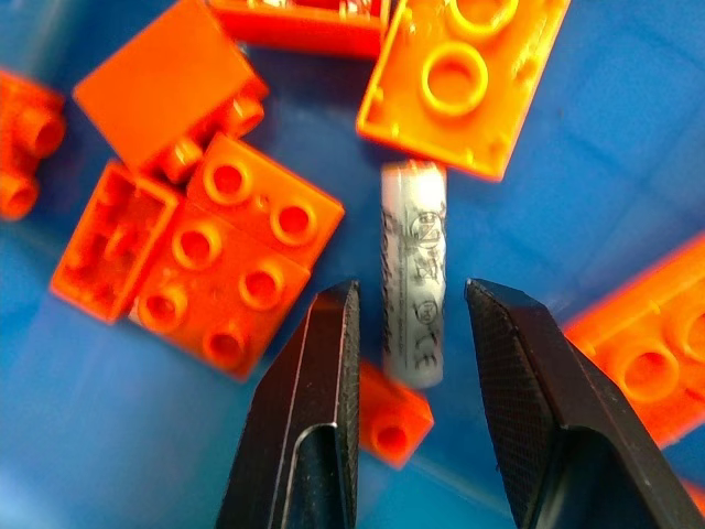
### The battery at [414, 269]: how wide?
14 millimeters

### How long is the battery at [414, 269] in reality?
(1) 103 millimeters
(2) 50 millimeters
(2) 50 millimeters

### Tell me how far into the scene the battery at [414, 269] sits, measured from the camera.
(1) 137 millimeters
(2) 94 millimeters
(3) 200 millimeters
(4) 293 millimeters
(2) 94 millimeters

